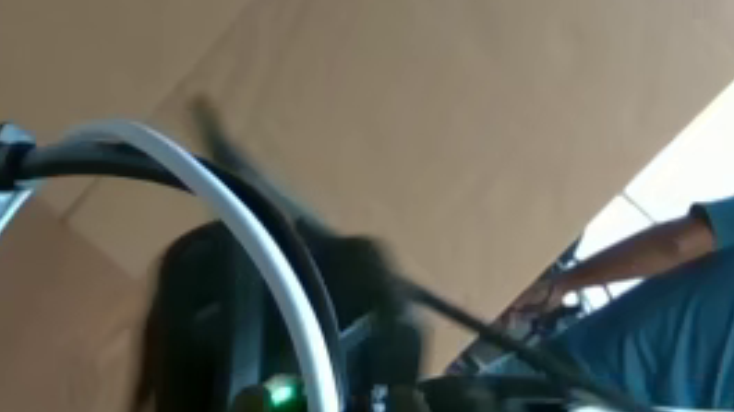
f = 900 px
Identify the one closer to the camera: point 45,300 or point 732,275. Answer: point 45,300
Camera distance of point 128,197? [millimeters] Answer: 926
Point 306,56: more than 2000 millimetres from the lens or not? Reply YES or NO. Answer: NO.
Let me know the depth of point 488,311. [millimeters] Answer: 968
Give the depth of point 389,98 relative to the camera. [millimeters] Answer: 888
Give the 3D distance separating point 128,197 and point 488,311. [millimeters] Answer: 394
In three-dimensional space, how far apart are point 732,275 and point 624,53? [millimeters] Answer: 1145
